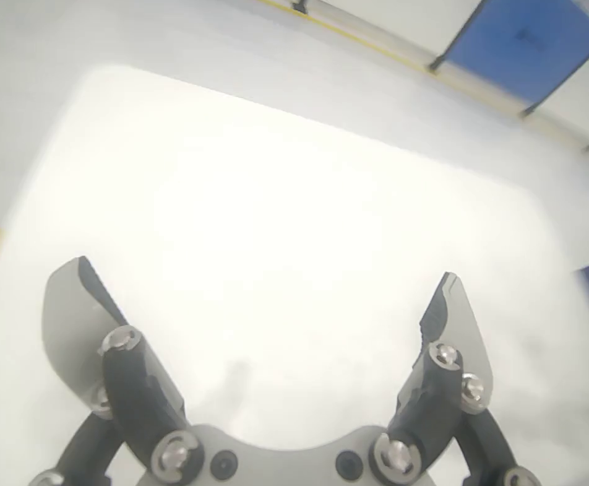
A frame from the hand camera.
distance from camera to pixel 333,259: 40.0 cm.
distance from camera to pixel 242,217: 38.1 cm.
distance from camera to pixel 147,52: 158.3 cm.
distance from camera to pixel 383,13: 264.5 cm.
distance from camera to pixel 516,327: 46.7 cm.
